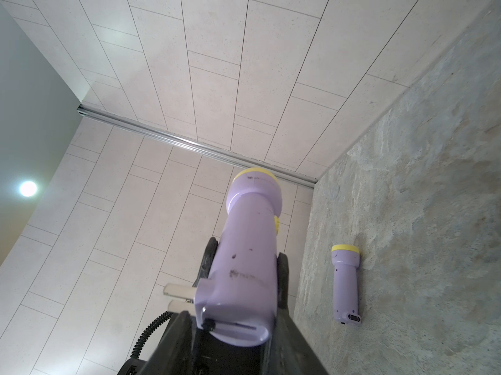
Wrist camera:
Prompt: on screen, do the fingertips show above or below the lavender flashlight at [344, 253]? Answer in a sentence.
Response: The fingertips appear below the lavender flashlight at [344, 253] in the picture.

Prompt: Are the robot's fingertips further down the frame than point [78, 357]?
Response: No.

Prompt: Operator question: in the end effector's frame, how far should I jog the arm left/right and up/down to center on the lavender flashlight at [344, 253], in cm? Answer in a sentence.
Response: To line the gripper up with the lavender flashlight at [344, 253] in its own frame, it should move 20.4 centimetres right and 16.2 centimetres down.

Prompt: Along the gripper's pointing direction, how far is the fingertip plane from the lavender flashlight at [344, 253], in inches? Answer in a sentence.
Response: Moving straight along its axis, the tool tip reaches the level of the lavender flashlight at [344, 253] after 9.3 inches.

